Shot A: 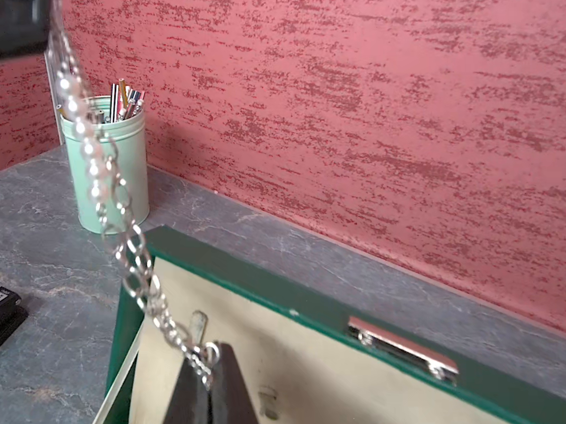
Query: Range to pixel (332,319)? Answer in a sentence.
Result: The distance between the lens and pixel (332,319) is 0.136 m.
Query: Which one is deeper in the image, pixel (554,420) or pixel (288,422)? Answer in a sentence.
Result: Of pixel (288,422) and pixel (554,420), the more remote from the camera is pixel (288,422).
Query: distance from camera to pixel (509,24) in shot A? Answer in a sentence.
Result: Along the camera's viewing axis, pixel (509,24) in shot A is 0.362 m out.
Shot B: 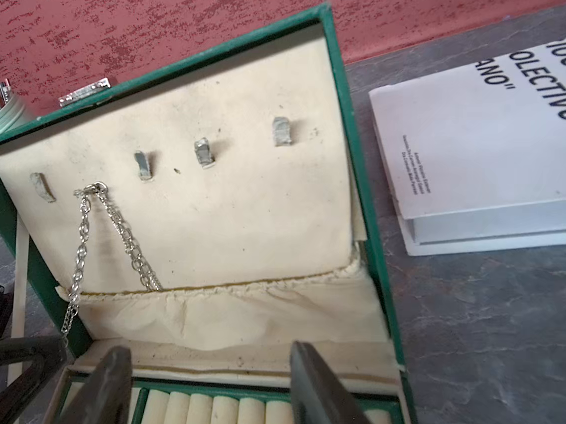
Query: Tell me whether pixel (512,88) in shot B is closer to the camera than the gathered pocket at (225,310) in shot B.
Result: no
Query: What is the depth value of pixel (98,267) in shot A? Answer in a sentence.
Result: The range from the camera to pixel (98,267) in shot A is 0.391 m.
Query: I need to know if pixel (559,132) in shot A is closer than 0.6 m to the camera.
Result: yes
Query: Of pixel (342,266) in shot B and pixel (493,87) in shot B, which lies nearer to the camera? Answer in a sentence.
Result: Looking at pixel (342,266) in shot B and pixel (493,87) in shot B, what sits nearer the lens is pixel (342,266) in shot B.
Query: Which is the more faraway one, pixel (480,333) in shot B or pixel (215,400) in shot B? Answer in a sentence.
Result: As for pixel (480,333) in shot B and pixel (215,400) in shot B, the farther away is pixel (480,333) in shot B.
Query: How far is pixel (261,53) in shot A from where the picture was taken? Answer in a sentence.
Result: Pixel (261,53) in shot A lies at roughly 0.450 m from the camera.
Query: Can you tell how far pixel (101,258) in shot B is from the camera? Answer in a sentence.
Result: Looking through the camera, pixel (101,258) in shot B is about 0.217 m away.
